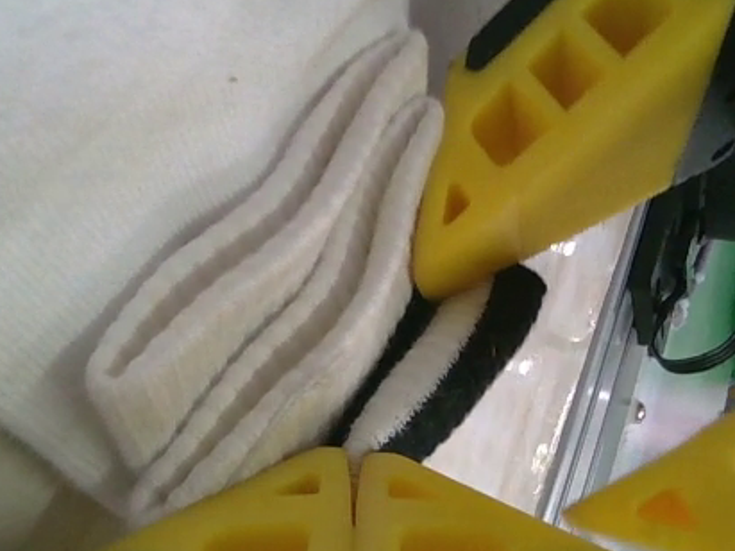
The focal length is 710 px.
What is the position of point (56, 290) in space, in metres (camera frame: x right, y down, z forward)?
(-0.033, 0.002, 0.073)

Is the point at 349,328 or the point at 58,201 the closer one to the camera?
the point at 58,201

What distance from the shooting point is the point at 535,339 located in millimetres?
216

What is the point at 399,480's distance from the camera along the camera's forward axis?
8.4 centimetres

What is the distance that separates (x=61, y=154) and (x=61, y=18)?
14 millimetres

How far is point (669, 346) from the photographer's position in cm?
42.8

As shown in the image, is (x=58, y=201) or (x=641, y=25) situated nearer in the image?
(x=58, y=201)

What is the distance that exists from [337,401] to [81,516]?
0.034 metres

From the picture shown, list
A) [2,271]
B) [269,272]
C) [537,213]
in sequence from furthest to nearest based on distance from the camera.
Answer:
[537,213], [269,272], [2,271]

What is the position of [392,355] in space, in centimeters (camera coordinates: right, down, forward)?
(0.4, 1.2, 10.7)

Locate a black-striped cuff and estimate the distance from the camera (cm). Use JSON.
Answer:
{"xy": [476, 355], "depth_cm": 10.9}

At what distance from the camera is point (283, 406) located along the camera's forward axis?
88 millimetres

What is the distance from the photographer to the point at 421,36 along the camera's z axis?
11.3 centimetres

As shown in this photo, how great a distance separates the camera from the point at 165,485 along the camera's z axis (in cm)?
8.2

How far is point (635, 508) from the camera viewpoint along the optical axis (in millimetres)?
92

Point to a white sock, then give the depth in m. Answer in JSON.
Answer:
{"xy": [58, 49], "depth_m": 0.069}

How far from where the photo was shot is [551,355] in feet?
0.757

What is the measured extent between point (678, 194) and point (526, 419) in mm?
192

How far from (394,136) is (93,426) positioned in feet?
0.192
